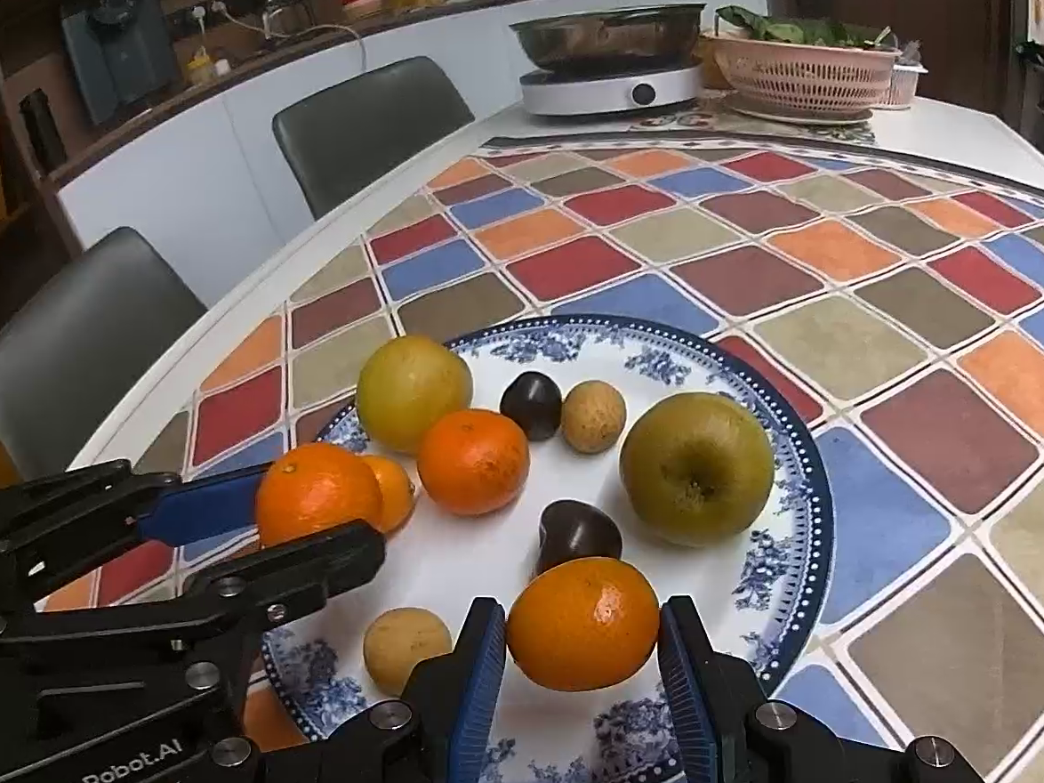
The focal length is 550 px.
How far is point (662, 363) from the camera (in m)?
0.23
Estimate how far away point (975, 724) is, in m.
0.12
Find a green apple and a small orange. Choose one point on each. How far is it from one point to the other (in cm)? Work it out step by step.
Green apple: pixel (698, 460), depth ≈ 15.5 cm
Small orange: pixel (584, 621), depth ≈ 10.7 cm
Difference in the image plane ≈ 4.6 cm
Depth difference = 15.5 − 10.7 = 4.8 cm
Distance = √(difference in the image plane² + depth difference²) = √(4.6² + 4.8²) = 6.6 cm
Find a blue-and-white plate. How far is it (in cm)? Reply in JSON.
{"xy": [565, 754], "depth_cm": 13.3}
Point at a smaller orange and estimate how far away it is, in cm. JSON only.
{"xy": [313, 488], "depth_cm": 13.5}
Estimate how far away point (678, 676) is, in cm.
9.5
